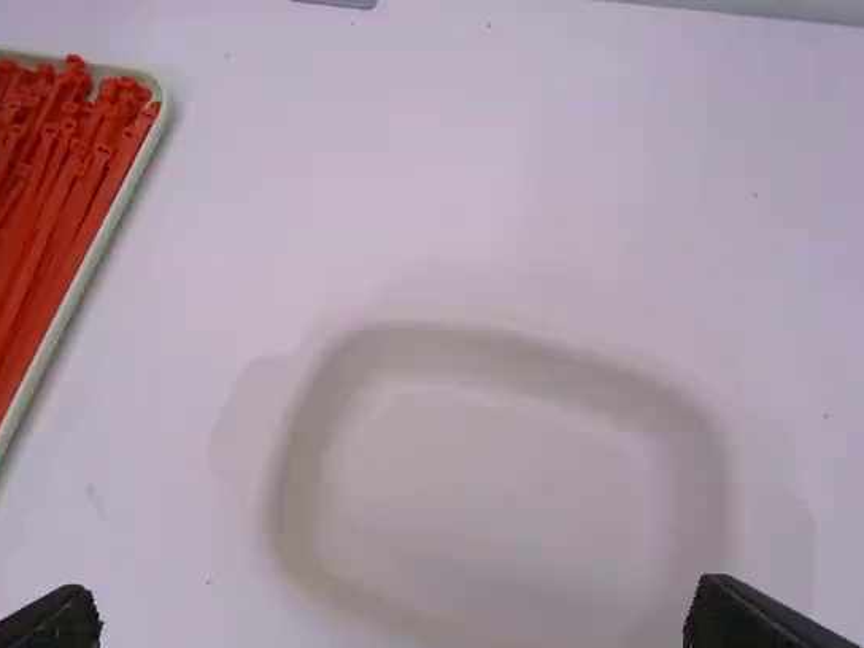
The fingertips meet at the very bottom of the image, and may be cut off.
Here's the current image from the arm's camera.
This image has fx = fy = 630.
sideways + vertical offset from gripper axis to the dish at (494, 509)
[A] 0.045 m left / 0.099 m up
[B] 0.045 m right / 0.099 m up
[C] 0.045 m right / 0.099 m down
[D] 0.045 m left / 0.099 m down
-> [C]
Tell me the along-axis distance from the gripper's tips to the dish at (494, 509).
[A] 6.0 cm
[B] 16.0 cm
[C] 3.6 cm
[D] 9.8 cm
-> [B]
